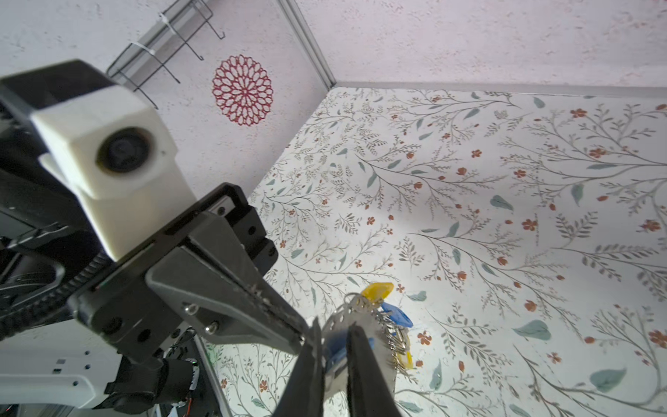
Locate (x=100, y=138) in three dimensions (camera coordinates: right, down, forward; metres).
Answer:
(-0.084, -0.024, 0.090)

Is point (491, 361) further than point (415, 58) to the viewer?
No

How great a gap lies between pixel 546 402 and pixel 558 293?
0.106m

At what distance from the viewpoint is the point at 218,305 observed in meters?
0.117

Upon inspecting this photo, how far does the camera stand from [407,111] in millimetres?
555

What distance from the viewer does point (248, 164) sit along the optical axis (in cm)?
75.2

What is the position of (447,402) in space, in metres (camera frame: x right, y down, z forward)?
(0.131, 0.208, 0.289)

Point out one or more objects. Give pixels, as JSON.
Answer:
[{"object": "keyring", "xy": [339, 315]}]

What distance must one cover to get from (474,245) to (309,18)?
0.688m

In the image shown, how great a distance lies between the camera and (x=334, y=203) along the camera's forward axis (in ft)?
1.743

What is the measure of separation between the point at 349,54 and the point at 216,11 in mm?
344

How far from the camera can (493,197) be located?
0.372 meters

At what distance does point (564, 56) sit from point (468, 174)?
24.0cm

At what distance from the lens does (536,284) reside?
29.9 centimetres

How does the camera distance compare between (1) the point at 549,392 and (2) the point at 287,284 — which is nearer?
(1) the point at 549,392

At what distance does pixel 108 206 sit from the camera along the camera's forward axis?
118 mm

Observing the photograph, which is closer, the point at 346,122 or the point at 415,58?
the point at 415,58

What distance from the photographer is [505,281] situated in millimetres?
315
